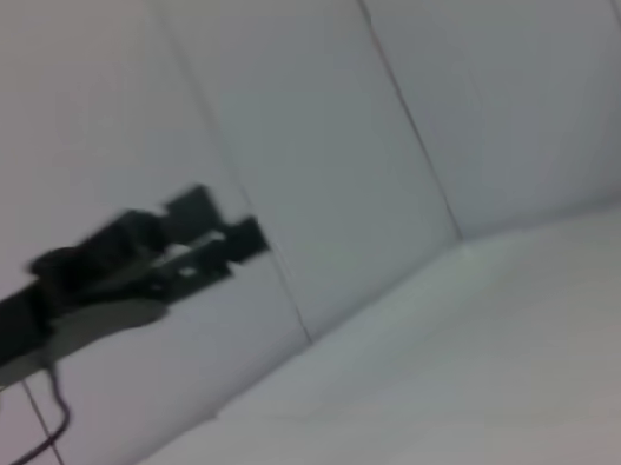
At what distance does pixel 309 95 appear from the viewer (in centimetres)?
117.8

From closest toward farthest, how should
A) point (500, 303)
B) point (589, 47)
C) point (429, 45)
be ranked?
point (500, 303) → point (589, 47) → point (429, 45)

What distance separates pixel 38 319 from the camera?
348 mm

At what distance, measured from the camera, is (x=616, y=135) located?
3.422ft

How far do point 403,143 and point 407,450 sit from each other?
78.7 centimetres

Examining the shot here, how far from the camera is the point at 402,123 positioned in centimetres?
129.6

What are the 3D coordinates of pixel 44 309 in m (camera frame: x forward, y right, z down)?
(0.347, -0.129, 0.037)

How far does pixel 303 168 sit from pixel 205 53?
0.234 metres

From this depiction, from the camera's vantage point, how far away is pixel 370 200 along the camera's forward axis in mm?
1220

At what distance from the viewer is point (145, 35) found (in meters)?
1.019

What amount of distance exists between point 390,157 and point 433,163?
0.088 meters

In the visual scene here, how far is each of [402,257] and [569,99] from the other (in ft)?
1.219

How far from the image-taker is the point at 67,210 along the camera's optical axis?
35.95 inches

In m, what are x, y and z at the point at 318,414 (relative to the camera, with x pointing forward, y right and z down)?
(0.766, 0.009, 0.195)

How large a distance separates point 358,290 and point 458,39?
1.447ft

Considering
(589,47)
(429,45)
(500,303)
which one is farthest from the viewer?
(429,45)

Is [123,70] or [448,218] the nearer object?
[123,70]

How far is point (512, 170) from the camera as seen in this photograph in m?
1.187

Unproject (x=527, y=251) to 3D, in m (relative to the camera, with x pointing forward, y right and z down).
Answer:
(1.036, 0.312, 0.027)

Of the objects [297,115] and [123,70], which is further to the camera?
[297,115]

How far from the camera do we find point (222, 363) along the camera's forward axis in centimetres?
100.6

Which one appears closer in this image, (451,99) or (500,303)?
(500,303)

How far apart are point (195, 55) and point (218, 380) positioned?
0.477 meters
